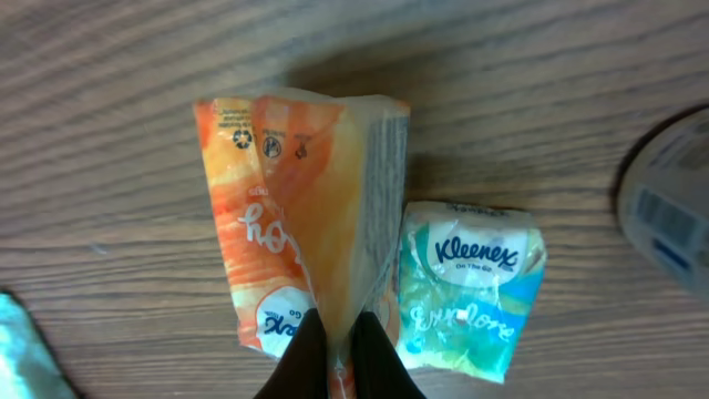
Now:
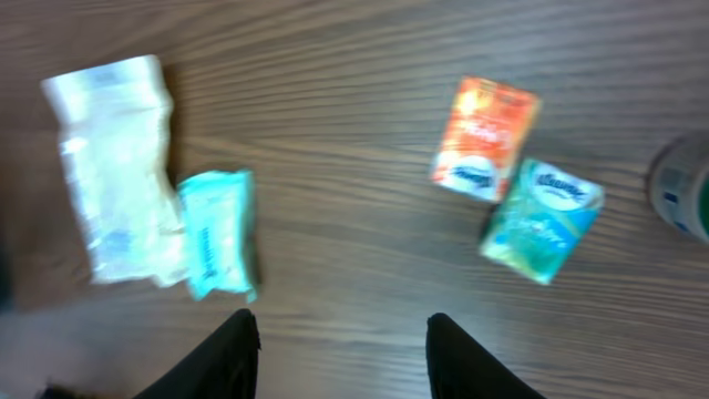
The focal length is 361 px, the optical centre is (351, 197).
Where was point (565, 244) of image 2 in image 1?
[511, 330]
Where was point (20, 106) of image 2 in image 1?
out of view
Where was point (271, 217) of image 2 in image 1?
[79, 343]
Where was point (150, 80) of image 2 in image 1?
out of view
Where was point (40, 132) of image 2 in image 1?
out of view
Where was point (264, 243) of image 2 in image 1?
[86, 376]
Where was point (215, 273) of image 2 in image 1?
out of view
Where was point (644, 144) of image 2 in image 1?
[603, 143]
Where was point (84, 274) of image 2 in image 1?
out of view
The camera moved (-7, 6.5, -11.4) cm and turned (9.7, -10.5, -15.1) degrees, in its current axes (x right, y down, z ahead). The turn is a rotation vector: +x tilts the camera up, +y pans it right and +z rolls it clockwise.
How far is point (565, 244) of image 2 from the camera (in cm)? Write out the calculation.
Same point in image 1: (511, 330)
Lens distortion: small
With the camera's turn undone = (511, 330) rotated by (-9.7, 10.5, 15.1) degrees = (559, 479)
Parallax in y = 479 - 244 = 235 px
Pixels from centre = 479 - 197 = 282 px
Depth = (focal length * move down - pixels from centre * move ahead) / parallax = (361 * 6.5 - 282 * (-11.4)) / 235 = (2346.5 - (-3214.8)) / 235 = 5561.3 / 235 = 23.7 cm
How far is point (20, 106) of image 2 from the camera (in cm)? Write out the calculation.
Same point in image 1: out of view, so can't triangulate
Depth by eye ≈ 43.5 cm
